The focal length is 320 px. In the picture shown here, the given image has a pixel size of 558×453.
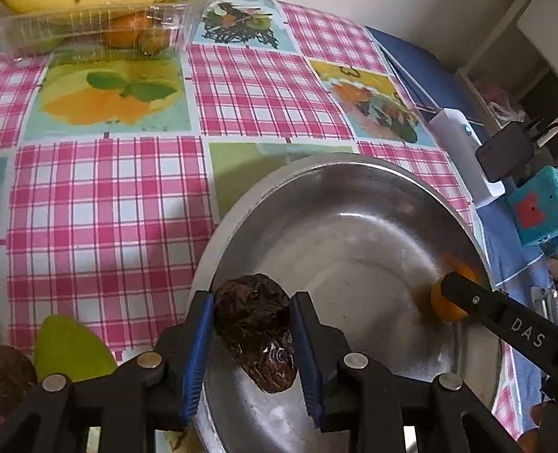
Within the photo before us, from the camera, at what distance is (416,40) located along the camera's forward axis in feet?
1.439

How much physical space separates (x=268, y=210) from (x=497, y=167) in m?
0.259

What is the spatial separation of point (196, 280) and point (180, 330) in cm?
4.0

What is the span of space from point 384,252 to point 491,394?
142mm

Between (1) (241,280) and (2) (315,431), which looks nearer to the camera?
(1) (241,280)

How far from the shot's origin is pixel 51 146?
6.00 inches

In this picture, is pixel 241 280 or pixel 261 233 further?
pixel 261 233

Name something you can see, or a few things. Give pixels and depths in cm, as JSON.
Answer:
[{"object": "wrinkled dark fruit", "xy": [256, 331], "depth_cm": 11.8}, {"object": "steel bowl", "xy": [352, 183], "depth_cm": 20.4}]

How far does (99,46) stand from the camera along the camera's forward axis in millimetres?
191

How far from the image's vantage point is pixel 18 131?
0.146 meters

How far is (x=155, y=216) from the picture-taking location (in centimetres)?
16.5

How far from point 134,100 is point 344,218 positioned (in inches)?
6.44

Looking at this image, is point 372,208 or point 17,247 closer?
point 17,247

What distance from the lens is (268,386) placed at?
0.402 feet

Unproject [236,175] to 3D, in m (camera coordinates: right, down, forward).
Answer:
(-0.026, -0.031, 0.192)

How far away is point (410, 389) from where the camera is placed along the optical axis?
0.242 ft

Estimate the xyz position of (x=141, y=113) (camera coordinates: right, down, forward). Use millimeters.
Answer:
(-89, -74, 185)

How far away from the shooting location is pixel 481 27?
1.369ft
